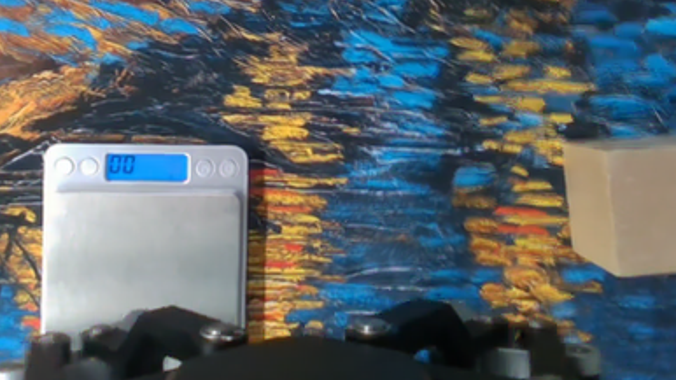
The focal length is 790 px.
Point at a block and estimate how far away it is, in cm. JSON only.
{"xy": [648, 184], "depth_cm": 36.5}
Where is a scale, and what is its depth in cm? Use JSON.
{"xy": [142, 200], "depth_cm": 40.9}
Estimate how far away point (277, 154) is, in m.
0.424
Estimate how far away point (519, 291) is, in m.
0.425
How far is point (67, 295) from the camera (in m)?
0.407
